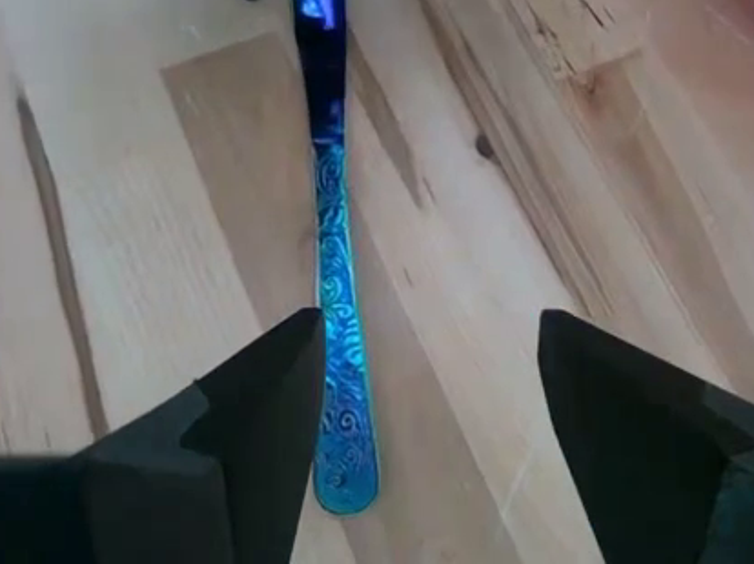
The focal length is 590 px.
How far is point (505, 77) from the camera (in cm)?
21.5
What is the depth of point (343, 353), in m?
0.177
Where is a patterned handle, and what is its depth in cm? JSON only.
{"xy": [345, 452], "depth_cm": 16.9}
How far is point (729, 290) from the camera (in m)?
0.201
